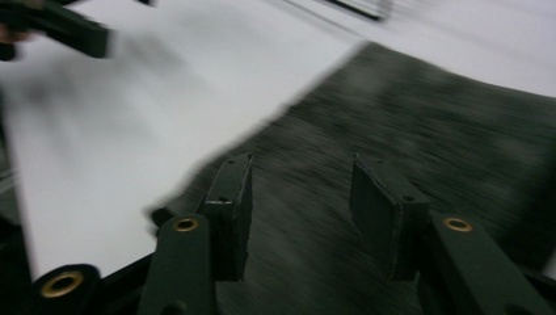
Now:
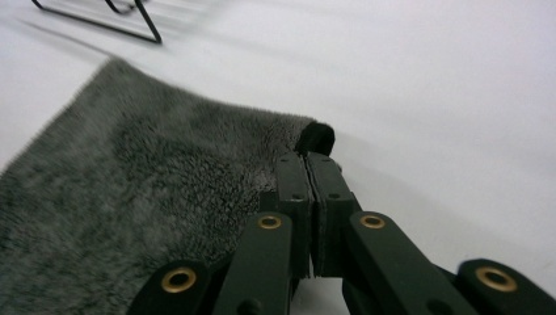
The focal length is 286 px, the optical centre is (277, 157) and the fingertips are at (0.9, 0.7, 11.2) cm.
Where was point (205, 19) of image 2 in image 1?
[422, 5]
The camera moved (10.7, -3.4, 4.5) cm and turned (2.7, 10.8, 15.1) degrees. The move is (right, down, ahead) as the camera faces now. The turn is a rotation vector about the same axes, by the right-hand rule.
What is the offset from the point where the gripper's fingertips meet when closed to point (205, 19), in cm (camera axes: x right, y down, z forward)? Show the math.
Match in image 1: (422, 5)
Lens distortion: small
Corrected for the turn = (422, 5) rotated by (-2.7, -10.8, -15.1) degrees = (319, 7)
Disparity in x = 319 - 205 = 114 px
Pixels from centre = 319 - 277 = 42 px
Depth = (focal length * move right - pixels from centre * move ahead) / disparity = (286 * 10.7 - 42 * 4.5) / 114 = (3060.2 - 189) / 114 = 2871.2 / 114 = 25.2 cm
Right of the camera: about -6.4 cm
Down from the camera: about -12.3 cm
From the fingertips = (right, down, depth) - fingertips = (-6.4, -12.3, 25.2) - (0.9, 0.7, 11.2) = (-7.3, -13.0, 14.0) cm
If I closed now, would that point be between the fingertips? no
